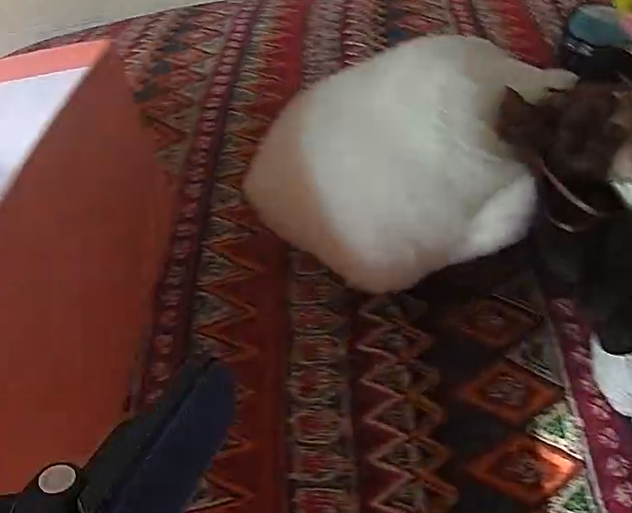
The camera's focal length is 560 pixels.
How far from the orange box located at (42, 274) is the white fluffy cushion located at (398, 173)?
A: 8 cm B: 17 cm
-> B
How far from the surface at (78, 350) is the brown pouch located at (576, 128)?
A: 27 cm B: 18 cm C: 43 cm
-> A
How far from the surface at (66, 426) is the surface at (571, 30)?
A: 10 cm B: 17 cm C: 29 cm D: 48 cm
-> D
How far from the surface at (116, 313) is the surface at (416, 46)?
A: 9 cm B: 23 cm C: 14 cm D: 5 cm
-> B
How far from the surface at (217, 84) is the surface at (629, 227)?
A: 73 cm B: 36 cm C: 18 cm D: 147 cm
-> B
